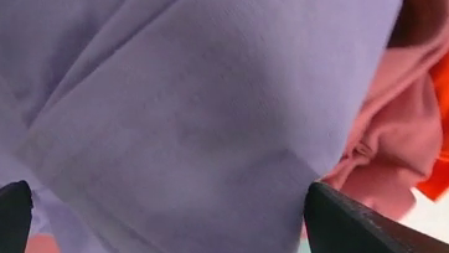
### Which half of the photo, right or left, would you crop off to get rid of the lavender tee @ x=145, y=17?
Left.

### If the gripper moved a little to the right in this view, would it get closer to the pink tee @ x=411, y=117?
Yes.

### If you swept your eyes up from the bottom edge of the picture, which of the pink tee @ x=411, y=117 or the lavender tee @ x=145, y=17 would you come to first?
The pink tee.

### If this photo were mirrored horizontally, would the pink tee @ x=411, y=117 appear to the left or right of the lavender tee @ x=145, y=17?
Left.

